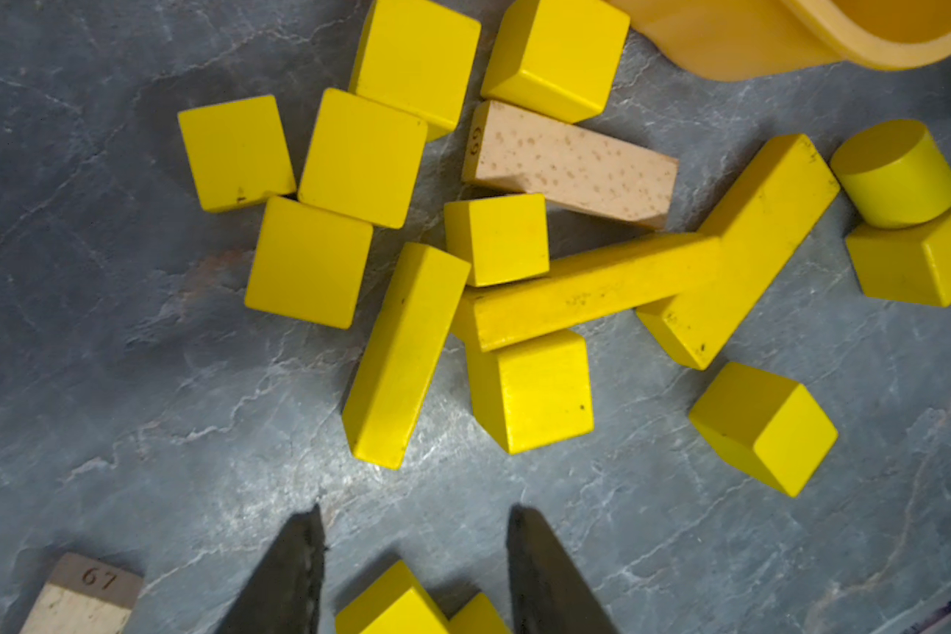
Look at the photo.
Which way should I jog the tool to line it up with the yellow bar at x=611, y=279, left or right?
From what I can see, right.

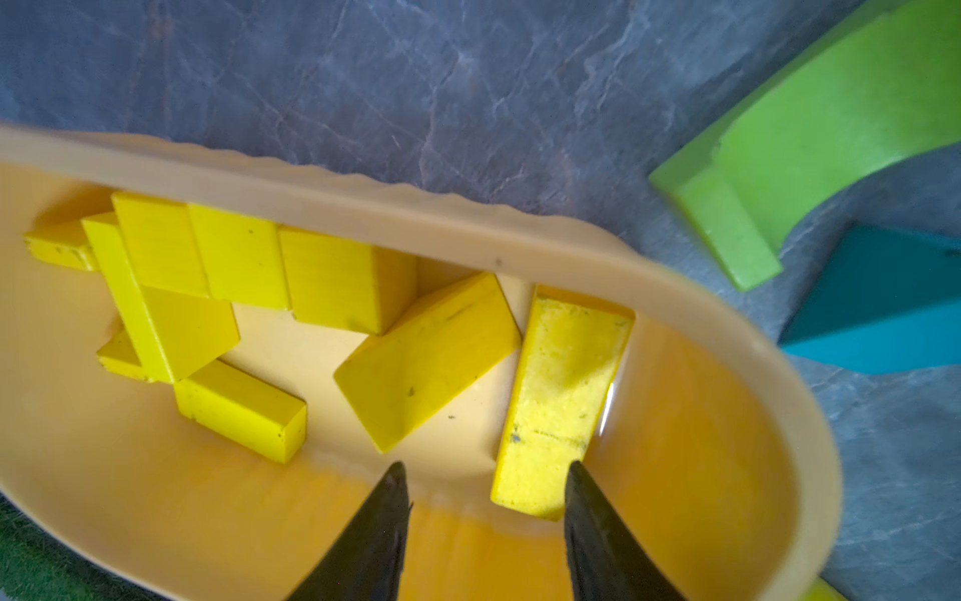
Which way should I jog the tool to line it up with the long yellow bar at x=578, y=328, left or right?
From what I can see, right.

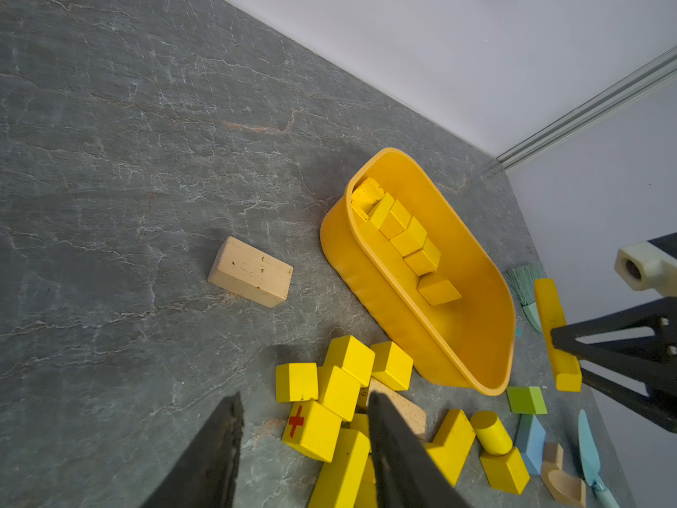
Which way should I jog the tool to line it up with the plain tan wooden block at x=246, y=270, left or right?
From what I can see, left.

